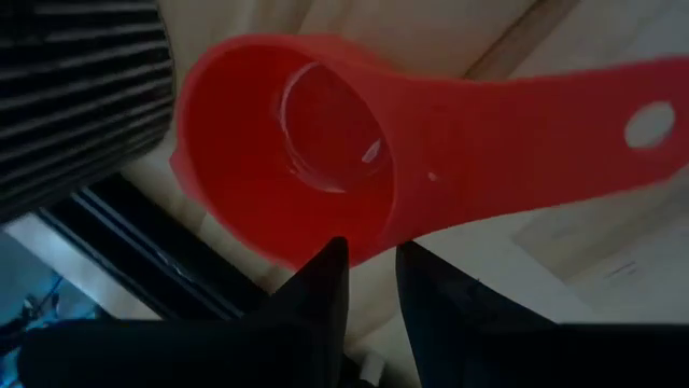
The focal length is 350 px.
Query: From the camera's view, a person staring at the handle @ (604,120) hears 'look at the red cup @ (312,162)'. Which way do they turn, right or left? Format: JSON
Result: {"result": "left"}
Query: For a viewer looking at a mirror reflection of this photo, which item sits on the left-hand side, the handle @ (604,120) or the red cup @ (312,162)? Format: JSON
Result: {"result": "the handle"}
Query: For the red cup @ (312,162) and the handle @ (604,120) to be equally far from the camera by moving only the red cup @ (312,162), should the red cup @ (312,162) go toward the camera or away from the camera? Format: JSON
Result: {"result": "toward the camera"}
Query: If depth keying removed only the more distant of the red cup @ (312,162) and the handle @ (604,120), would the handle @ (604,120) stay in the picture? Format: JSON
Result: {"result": "yes"}
